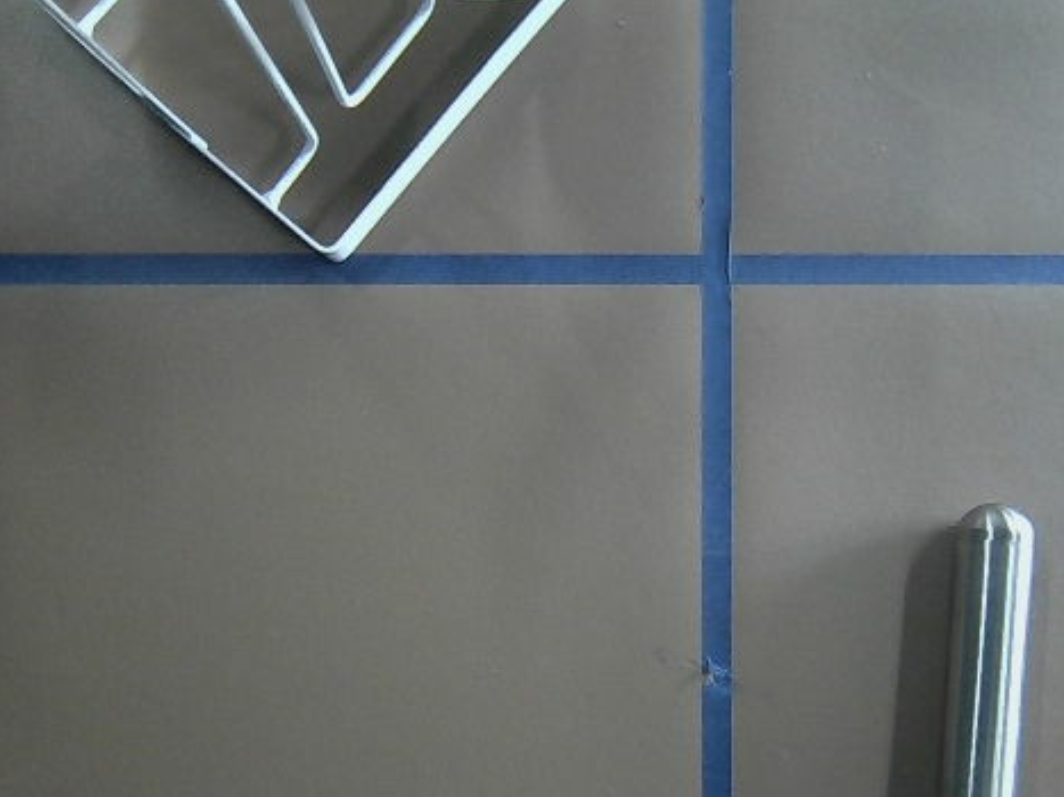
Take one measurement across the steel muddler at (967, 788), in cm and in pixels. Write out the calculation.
Real span ~ 2.3 cm
Opposite edges: (941, 786), (1016, 792)
Span in the image = sqrt((1016 - 941)**2 + (792 - 786)**2) = 75 px
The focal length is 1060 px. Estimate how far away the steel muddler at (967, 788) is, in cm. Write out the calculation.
Distance from the camera = focal length * real span / span in the image = 1060 * 2.3 / 75 = 32.5 cm
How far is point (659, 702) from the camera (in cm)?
34.8
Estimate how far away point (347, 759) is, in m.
0.346
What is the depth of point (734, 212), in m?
0.343
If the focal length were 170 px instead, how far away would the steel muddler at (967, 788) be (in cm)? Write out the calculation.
Distance from the camera = focal length * real span / span in the image = 170 * 2.3 / 75 = 5.2 cm
